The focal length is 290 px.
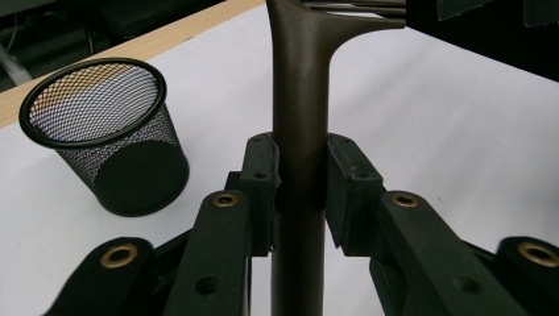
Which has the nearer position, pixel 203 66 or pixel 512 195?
pixel 512 195

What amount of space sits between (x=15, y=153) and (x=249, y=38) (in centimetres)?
30.9

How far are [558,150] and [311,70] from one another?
1.222 ft

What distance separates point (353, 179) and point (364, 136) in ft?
0.81

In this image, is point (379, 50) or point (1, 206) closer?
point (1, 206)

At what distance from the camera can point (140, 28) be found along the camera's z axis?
2.947 feet

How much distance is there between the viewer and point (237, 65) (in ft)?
1.25

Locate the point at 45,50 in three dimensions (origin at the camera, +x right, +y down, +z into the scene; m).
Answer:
(-1.181, -0.544, 1.432)

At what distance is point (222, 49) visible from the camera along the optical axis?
15.78 inches

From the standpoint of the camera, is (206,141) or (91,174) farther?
(206,141)

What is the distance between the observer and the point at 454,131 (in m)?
0.32

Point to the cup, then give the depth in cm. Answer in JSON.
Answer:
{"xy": [110, 136], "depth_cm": 16.8}

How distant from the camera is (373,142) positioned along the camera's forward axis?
30.5 centimetres

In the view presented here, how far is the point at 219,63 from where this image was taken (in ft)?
1.25

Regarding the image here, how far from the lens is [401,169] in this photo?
0.936 feet

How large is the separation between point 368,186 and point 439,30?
1.769ft

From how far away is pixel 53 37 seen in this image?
1.50 meters

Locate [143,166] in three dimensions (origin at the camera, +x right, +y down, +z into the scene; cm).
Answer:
(-9.9, 0.6, 20.7)
